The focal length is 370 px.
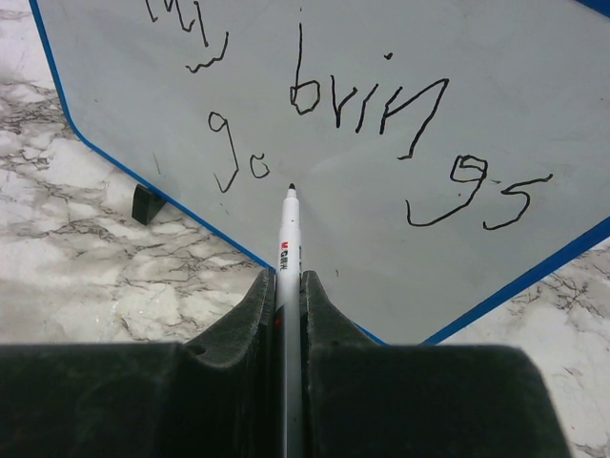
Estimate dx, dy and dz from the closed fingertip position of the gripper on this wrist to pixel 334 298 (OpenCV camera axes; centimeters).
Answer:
(2.3, 2.3, 9.2)

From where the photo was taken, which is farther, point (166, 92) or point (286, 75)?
point (166, 92)

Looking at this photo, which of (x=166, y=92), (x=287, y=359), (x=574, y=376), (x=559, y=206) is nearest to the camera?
(x=287, y=359)

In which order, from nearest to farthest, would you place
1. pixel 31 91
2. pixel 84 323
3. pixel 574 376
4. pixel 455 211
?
pixel 455 211 → pixel 84 323 → pixel 574 376 → pixel 31 91

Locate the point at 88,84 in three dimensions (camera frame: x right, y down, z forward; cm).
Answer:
(-13.8, -9.2, 23.2)

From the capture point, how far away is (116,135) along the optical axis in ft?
0.826

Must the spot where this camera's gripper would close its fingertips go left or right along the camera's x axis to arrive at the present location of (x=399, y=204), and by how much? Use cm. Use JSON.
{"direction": "right", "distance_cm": 4.7}

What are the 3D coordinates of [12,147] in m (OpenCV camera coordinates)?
(-0.235, -0.067, 0.294)

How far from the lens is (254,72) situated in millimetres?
162

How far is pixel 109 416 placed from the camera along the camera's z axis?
31mm

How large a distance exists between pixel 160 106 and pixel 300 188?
0.310 ft

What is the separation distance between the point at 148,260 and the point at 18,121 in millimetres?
167

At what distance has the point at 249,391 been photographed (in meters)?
0.069

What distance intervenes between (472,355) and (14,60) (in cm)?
42.9

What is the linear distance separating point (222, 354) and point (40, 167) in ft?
0.987

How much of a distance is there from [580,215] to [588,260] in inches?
9.23

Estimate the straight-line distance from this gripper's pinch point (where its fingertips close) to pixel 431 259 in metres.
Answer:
0.071

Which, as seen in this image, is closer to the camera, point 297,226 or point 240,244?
point 297,226

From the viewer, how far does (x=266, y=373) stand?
9.0 centimetres

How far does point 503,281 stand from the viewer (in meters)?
0.164

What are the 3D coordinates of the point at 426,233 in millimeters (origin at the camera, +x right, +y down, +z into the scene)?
(54, 1, 169)

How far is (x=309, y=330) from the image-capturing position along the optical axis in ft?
0.290

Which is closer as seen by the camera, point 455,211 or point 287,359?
point 287,359

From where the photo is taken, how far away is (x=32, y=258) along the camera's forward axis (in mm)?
265

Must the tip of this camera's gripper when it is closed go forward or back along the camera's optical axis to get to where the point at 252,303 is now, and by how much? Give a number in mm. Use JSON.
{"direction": "back", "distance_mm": 40}

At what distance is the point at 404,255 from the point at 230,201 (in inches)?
4.40

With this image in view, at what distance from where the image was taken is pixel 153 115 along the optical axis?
0.218 meters
